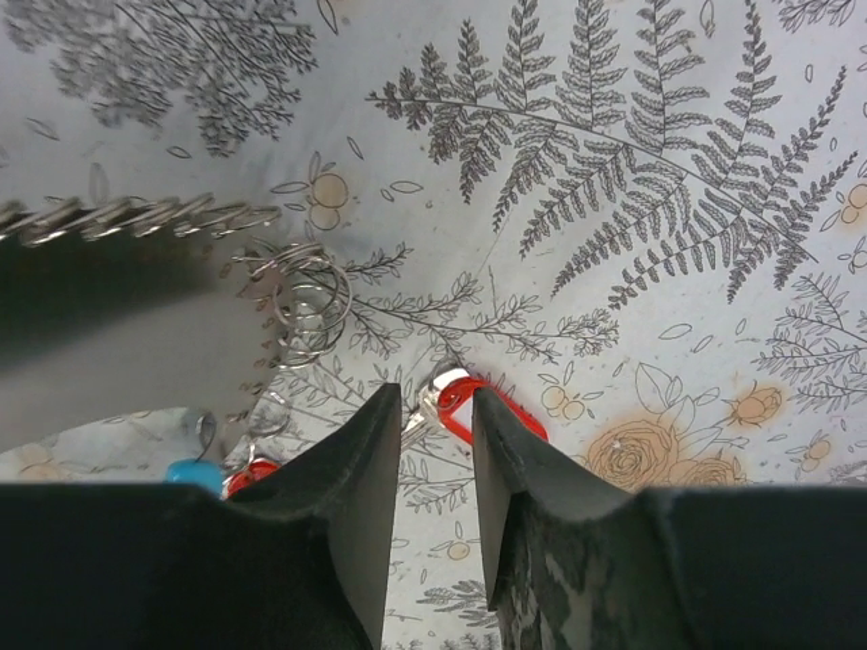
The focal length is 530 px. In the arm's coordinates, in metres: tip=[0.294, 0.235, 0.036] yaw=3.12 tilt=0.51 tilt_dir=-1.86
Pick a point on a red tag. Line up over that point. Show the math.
Red tag: at (455, 398)
Going straight down, the gripper lands at: (423, 354)
Gap right in the image ≈ 0.010 m
Gap up in the image ≈ -0.016 m
Image right, in the arm's axes = (cos(yaw), sin(yaw)) = (cos(3.12), sin(3.12)) = (-1.000, 0.022)
Image up, in the arm's axes = (-sin(yaw), cos(yaw)) = (-0.022, -1.000)
Move = gap right · image right + gap up · image up = 0.010 · (-1.000, 0.022) + (-0.016) · (-0.022, -1.000) = (-0.010, 0.016) m
Goal = tip + move = (0.294, 0.235) + (-0.010, 0.016) = (0.284, 0.251) m
Distance to move = √((-0.010)² + 0.016²) = 0.019 m
Lined up before moving (within 0.02 m)? 0.019 < 0.02, so yes
